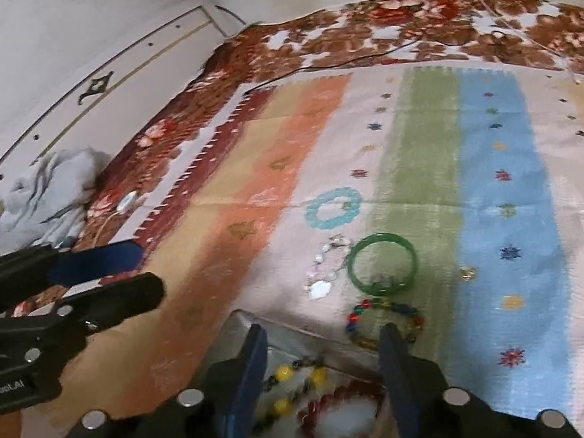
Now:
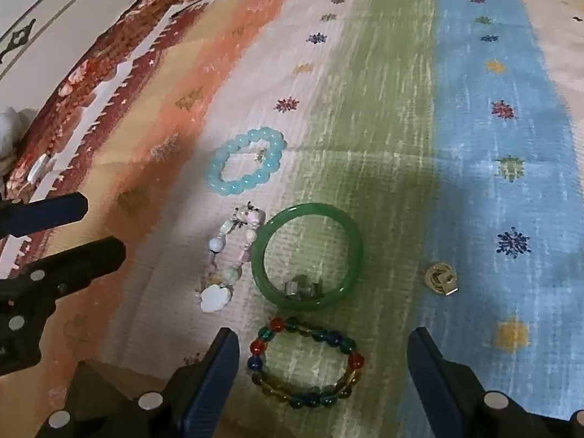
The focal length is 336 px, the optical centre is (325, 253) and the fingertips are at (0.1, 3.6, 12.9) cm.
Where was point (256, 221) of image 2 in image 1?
[347, 244]
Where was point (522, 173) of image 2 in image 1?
[515, 213]
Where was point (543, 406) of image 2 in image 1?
[536, 336]
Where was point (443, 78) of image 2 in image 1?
[464, 155]
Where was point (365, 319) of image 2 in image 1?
[422, 297]
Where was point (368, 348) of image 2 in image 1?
[425, 314]
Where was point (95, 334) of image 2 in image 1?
[211, 318]
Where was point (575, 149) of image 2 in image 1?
[551, 196]
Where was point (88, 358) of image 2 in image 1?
[202, 335]
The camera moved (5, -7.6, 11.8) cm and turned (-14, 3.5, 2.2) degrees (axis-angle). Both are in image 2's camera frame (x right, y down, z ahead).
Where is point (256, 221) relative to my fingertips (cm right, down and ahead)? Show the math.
Match in image 1: (347, 244)
Lens distortion: small
With the camera's turn undone = (347, 244) rotated by (14, -3.5, -2.2) degrees = (325, 159)
Disparity in x = 325 − 256 = 69 px
Pixels from centre = 325 − 325 = 0 px
Depth = (focal length × move right − pixels from centre × move ahead) / disparity = (336 × 5 − 0 × 11.8) / 69 = (1680 − 0) / 69 = 1680 / 69 = 24.3 cm
Right of the camera = (x − centre x) × depth / focal length = (256 − 325) × 24.3 / 336 = -5.0 cm
Down from the camera = (y − centre y) × depth / focal length = (221 − 253) × 24.3 / 336 = -2.3 cm
Offset = (right, down, depth) − fingertips = (-5.0, -2.3, 24.3) − (0.1, 3.6, 12.9) = (-5.1, -5.9, 11.4) cm
Is that point where the fingertips would close? no
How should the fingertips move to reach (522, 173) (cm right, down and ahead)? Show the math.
Match in image 1: (515, 213)
Lens distortion: too large to triangulate
Estimated depth ≈ 20.4 cm
Right of the camera ≈ 14.1 cm
Down from the camera ≈ -5.7 cm
Offset = (right, down, depth) − fingertips = (14.1, -5.7, 20.4) − (0.1, 3.6, 12.9) = (14.0, -9.3, 7.5) cm
Is that point where the fingertips would close? no
